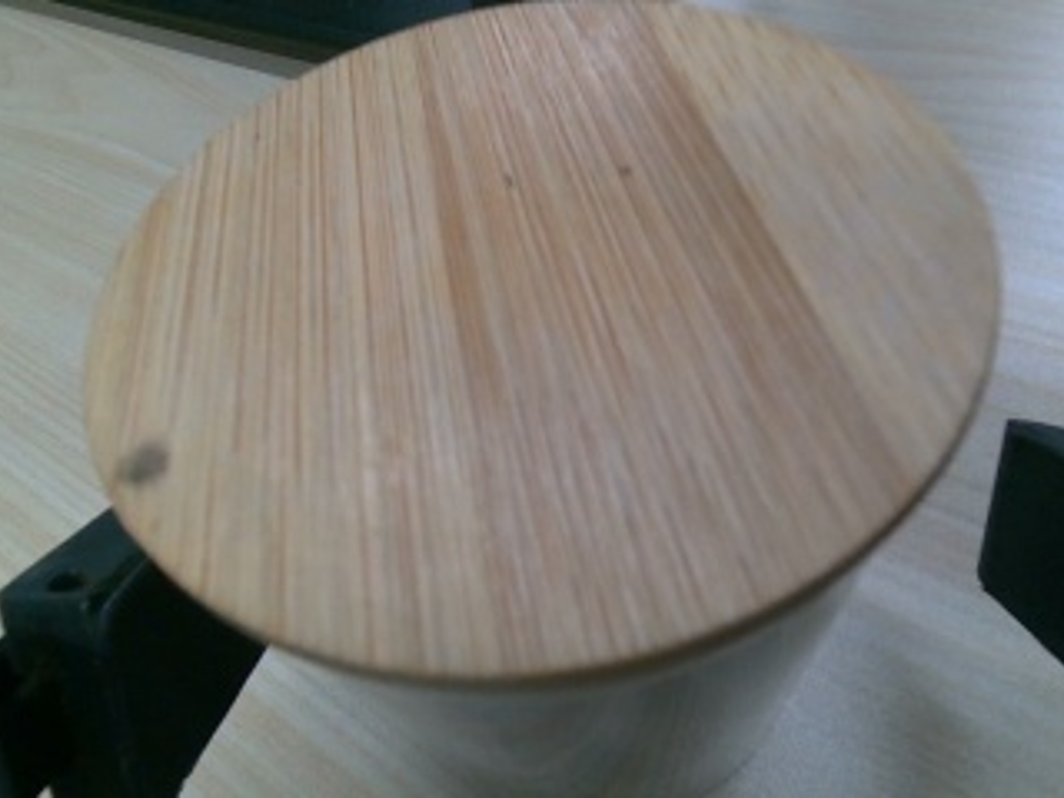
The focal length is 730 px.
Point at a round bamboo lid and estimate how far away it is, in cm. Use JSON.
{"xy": [540, 334], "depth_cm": 5.1}
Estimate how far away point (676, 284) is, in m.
0.05
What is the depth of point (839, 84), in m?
0.06
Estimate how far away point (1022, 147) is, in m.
0.18
